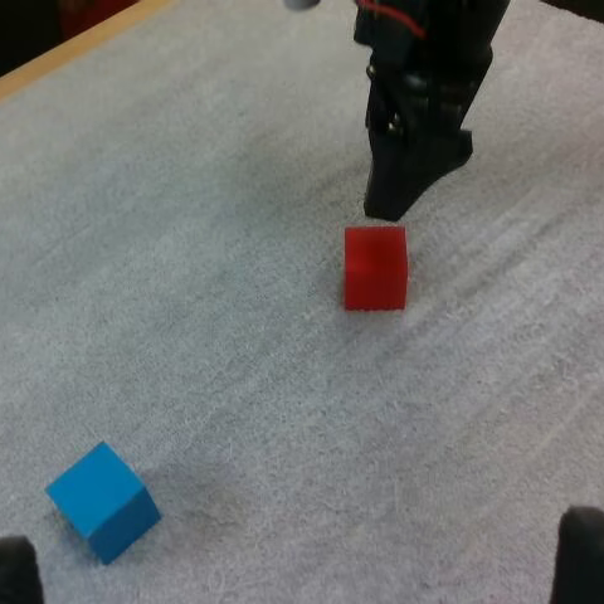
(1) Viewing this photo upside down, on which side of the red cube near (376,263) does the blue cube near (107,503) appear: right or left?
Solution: right
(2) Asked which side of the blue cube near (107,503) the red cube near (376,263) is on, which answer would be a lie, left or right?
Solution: left
